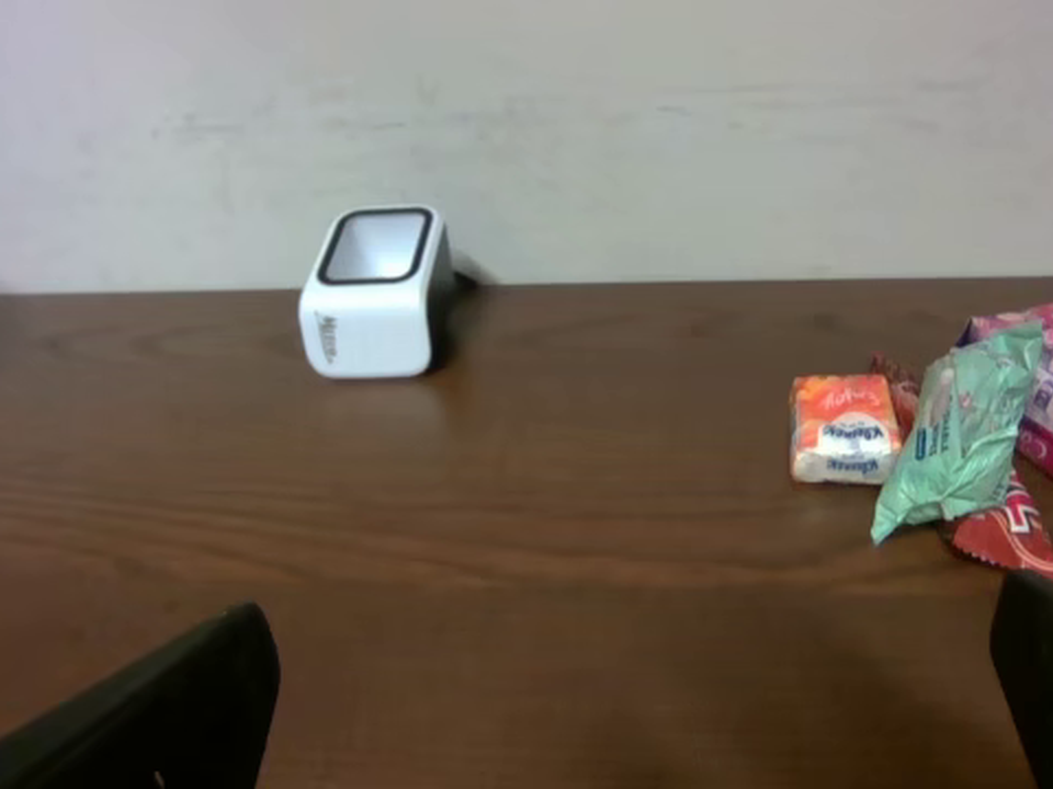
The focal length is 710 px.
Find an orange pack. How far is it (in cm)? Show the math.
Location: (847, 439)
Opposite edges: (793, 431), (899, 428)
Size in pixels = sqrt((899 - 793)**2 + (431 - 428)**2) = 106 px
True size ~ 5.3 cm
Depth = focal length * true size / size in pixels = 710 * 5.3 / 106 = 35.5 cm
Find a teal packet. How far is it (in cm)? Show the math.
Location: (950, 474)
Opposite edges: (916, 422), (1013, 447)
Size in pixels = sqrt((1013 - 916)**2 + (447 - 422)**2) = 100 px
True size ~ 4.4 cm
Depth = focal length * true size / size in pixels = 710 * 4.4 / 100 = 31.2 cm
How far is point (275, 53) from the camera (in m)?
0.543
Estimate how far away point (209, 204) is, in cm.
60.9
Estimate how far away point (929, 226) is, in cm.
56.8
